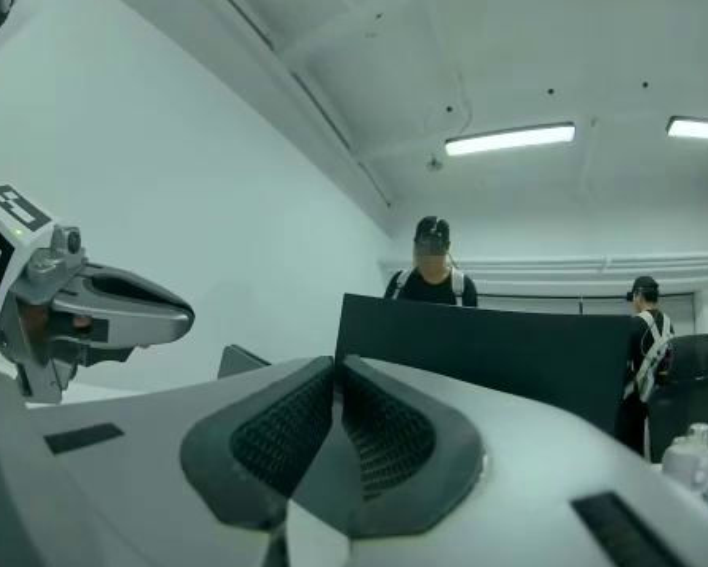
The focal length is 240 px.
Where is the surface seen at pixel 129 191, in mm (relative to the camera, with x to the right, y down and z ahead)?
(-1134, -414, 850)

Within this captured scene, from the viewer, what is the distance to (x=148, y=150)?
2.914ft

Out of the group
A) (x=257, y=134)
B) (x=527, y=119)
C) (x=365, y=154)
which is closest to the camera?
(x=257, y=134)

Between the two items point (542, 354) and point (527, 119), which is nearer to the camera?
point (542, 354)

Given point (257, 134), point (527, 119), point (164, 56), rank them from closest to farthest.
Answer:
point (164, 56) < point (257, 134) < point (527, 119)

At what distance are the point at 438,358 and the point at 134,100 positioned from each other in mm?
1768

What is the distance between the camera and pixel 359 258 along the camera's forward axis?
109.46 inches

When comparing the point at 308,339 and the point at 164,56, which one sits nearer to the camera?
the point at 164,56

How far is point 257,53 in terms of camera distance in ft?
4.840

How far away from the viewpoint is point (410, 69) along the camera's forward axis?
171.1 cm

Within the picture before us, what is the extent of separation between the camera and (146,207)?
941 millimetres

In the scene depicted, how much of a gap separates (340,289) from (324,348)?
604mm

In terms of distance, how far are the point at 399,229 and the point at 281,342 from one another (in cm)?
257.7

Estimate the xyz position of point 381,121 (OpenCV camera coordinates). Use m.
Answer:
(0.361, -1.923, 2.435)

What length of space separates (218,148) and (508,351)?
174.5cm

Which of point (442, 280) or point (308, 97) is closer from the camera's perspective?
point (442, 280)

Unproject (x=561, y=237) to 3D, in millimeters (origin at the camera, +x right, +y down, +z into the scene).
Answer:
(2551, -453, 2392)

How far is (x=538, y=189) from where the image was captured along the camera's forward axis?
2583 mm

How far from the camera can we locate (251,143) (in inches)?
57.21

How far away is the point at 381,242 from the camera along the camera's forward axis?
329.7 cm

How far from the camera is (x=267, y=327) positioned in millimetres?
1688

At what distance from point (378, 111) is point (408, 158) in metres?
0.789

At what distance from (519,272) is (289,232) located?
2601mm
